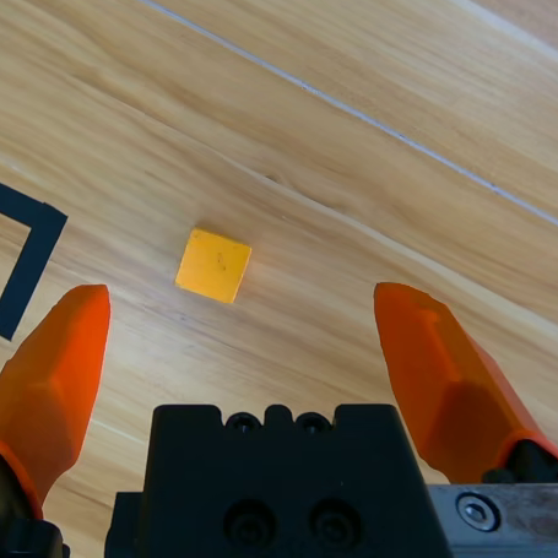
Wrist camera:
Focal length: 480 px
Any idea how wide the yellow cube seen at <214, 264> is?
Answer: Around 3.9 centimeters
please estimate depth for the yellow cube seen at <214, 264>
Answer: Around 30.8 centimeters
